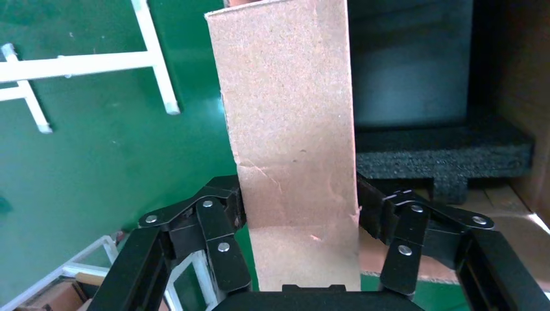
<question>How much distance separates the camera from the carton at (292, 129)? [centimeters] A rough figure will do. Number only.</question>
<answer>12</answer>
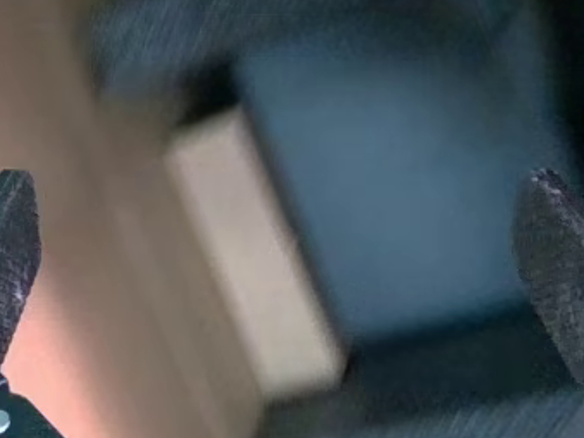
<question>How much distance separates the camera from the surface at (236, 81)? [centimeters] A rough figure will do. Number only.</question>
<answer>49</answer>
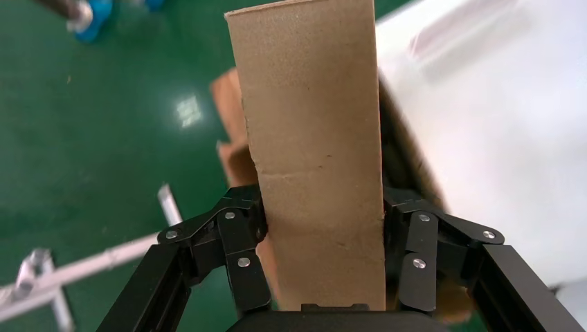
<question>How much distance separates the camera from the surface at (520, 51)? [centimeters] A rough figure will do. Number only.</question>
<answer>50</answer>
